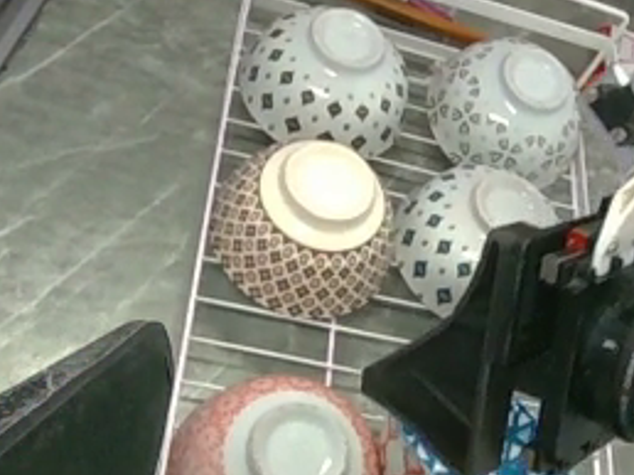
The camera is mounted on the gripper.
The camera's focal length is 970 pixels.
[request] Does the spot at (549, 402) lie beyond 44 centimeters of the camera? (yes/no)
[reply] No.
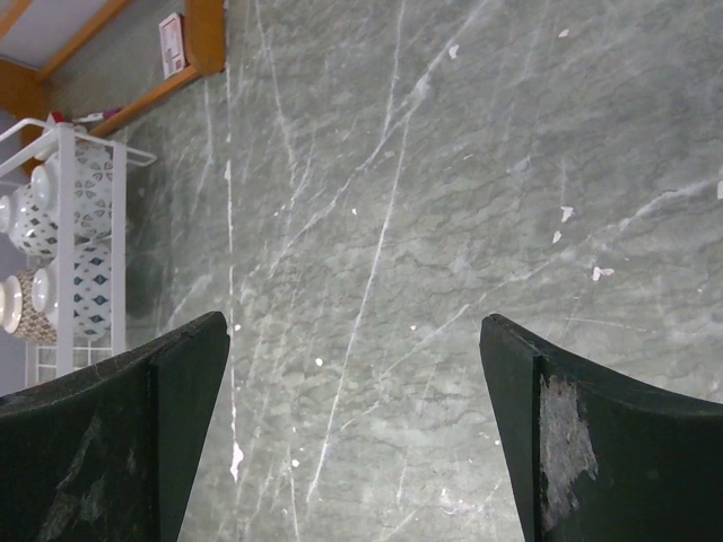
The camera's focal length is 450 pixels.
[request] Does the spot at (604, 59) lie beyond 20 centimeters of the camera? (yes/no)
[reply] Yes.
